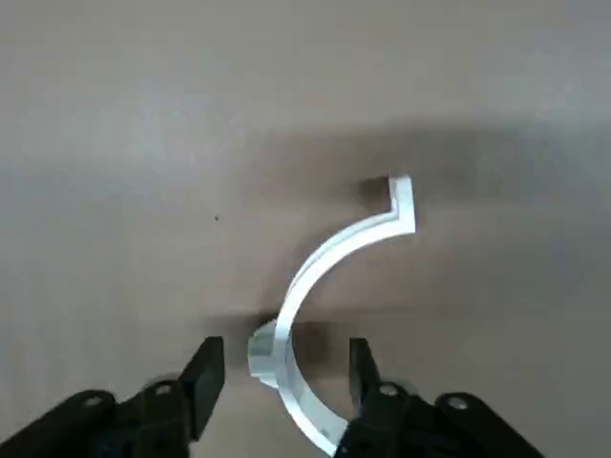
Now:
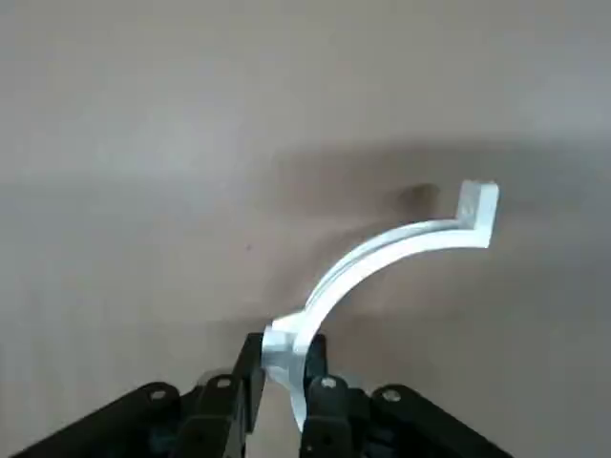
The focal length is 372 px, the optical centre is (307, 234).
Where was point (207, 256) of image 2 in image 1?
[185, 215]
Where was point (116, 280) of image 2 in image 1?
[89, 244]
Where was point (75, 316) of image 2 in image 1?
[47, 284]
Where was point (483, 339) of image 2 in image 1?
[477, 296]
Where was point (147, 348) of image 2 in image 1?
[125, 316]
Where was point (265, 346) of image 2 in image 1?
moved
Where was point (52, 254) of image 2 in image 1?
[17, 218]
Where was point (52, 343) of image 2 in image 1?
[24, 313]
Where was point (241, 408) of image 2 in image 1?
on the gripper
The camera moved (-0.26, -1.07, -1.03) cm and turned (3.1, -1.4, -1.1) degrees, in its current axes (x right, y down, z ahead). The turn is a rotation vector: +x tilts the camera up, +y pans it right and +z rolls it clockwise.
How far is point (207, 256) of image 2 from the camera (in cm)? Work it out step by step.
Same point in image 1: (185, 215)
Lens distortion: small
With the camera's turn undone = (185, 215) rotated by (-3.1, 1.4, 1.1) degrees = (195, 233)
Disparity in y = 233 − 256 = -23 px
Pixels from centre = 233 − 234 = -1 px
Depth = (focal length × move down − pixels from centre × move ahead) ÷ disparity = (372 × (-1.07) − (-1) × (-1.03)) ÷ (-23) = (-398.04 − 1.03) ÷ (-23) = -399.07 ÷ (-23) = 17.4 cm
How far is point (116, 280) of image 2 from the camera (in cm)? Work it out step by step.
Same point in image 1: (89, 244)
Lens distortion: small
With the camera's turn undone = (89, 244) rotated by (-3.1, 1.4, 1.1) degrees = (100, 260)
Disparity in y = 260 − 280 = -20 px
Pixels from centre = 260 − 234 = 26 px
Depth = (focal length × move down − pixels from centre × move ahead) ÷ disparity = (372 × (-1.07) − 26 × (-1.03)) ÷ (-20) = (-398.04 − (-26.78)) ÷ (-20) = -371.26 ÷ (-20) = 18.6 cm
